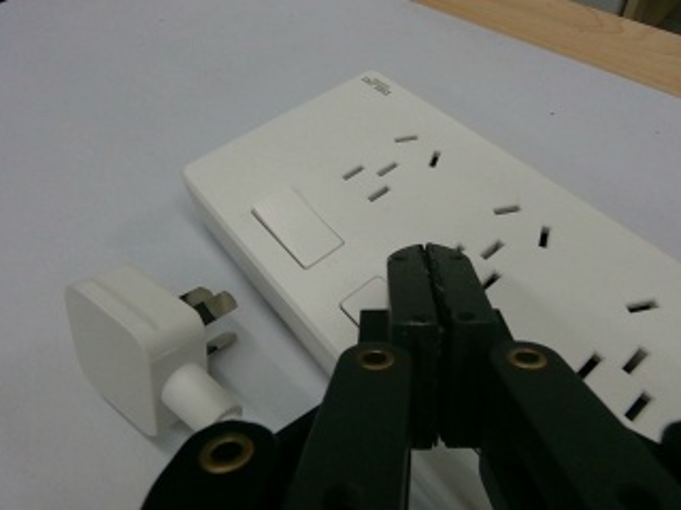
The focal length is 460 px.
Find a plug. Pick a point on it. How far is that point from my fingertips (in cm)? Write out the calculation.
Where the fingertips would meet: pixel (421, 281), depth ≈ 11.2 cm
Plug: pixel (139, 334), depth ≈ 10.3 cm
Forward = object depth - fingertip depth = 10.3 - 11.2 = -0.9 cm
Right of the fingertips ≈ -6.3 cm
Down from the fingertips ≈ 1.1 cm
Straight-line distance = √(forward² + right² + down²) = √((-0.9)² + (-6.3)² + 1.1²) = 6.5 cm
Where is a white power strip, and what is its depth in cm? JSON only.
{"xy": [360, 177], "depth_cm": 14.6}
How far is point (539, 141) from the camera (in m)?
0.19
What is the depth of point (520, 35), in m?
0.28
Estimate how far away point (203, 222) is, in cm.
17.1
